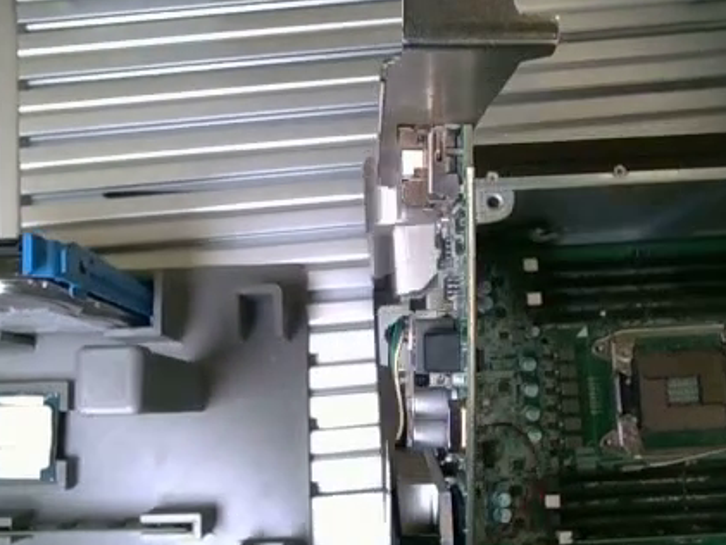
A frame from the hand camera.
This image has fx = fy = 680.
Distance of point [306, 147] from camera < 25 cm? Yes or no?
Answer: No
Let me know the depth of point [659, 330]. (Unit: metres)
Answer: 0.400 m
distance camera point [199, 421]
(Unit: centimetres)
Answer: 41.3 cm
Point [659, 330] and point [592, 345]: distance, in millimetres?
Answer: 41 mm
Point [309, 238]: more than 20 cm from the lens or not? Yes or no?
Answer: Yes
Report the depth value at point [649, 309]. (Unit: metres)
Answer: 0.403 m
